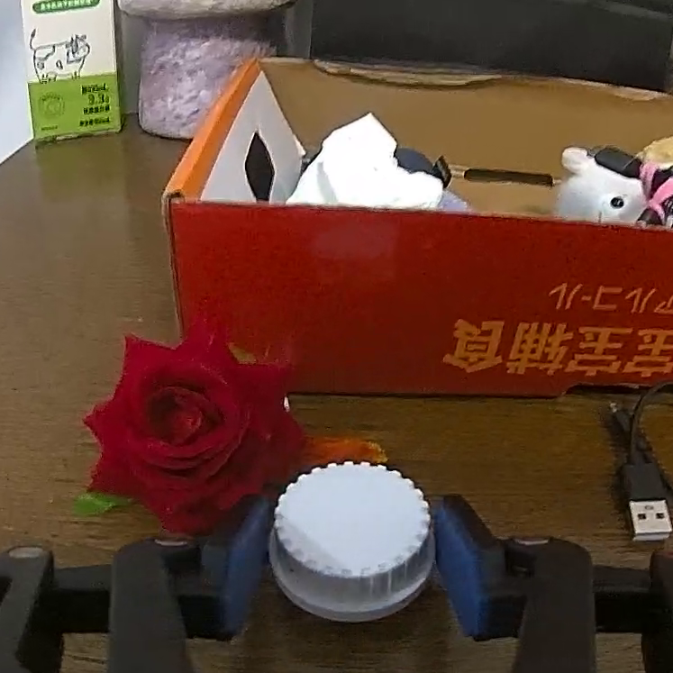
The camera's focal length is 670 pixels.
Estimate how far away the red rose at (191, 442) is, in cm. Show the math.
Physical span ~ 4.8 cm
Edges: (153, 515), (236, 358)
Span in the image = sqrt((236 - 153)**2 + (515 - 358)**2) = 178 px
Distance = focal length * physical span / span in the image = 670 * 4.8 / 178 = 18.1 cm
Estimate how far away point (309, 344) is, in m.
0.214
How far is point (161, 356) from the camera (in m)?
0.176
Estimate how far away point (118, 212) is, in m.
0.356
